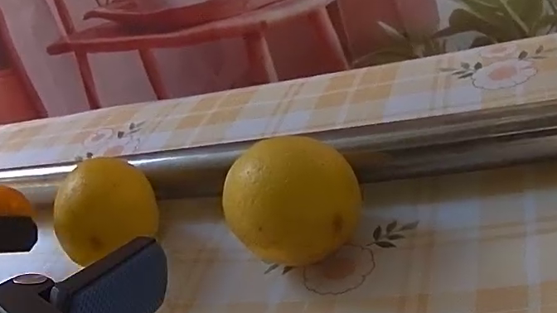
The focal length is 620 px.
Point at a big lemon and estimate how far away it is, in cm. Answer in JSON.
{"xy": [293, 190], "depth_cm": 23.8}
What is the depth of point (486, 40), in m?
0.70
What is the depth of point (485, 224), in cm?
25.3
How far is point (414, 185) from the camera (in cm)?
28.7
